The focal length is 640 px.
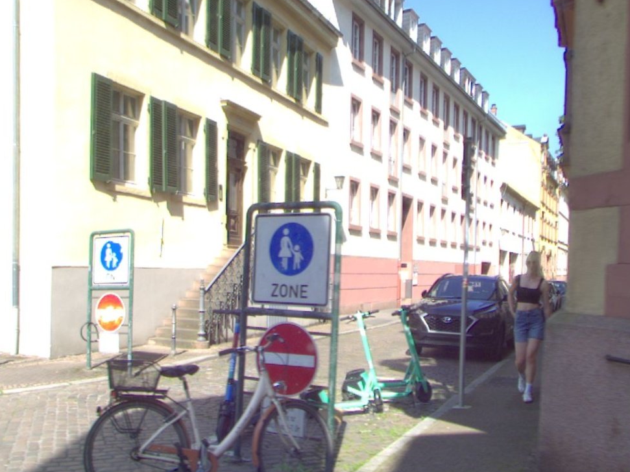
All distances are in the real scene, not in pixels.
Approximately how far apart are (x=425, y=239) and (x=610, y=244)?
90.9ft

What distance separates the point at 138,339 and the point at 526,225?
167ft

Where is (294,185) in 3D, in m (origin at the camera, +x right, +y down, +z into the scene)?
(-0.64, -1.46, 19.34)

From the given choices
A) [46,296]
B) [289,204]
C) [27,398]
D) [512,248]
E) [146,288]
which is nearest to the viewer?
[27,398]

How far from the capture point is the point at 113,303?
32.4 ft

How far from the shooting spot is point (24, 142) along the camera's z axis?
10974 mm

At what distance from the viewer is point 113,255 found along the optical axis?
32.7 feet

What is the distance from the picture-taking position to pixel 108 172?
1177 cm

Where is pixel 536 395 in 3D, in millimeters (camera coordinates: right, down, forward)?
(2878, 2006, 8271)

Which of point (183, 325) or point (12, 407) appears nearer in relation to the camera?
point (12, 407)

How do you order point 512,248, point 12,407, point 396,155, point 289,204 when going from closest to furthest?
point 12,407 < point 289,204 < point 396,155 < point 512,248

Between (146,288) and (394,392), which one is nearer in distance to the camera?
(394,392)

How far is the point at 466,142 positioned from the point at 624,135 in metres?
3.81

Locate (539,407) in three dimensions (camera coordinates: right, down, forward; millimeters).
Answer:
(2655, 1958, 7528)

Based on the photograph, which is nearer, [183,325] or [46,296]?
[46,296]

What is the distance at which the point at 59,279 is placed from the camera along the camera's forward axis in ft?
35.2

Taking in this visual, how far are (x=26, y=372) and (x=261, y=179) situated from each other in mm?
9261

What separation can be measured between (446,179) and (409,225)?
6.25 metres

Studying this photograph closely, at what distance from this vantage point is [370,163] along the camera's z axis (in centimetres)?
2541

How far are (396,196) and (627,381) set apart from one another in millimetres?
24606

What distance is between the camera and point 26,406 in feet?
24.5

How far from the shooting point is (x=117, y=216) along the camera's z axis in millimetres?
12059

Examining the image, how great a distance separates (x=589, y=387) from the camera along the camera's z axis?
3.76m
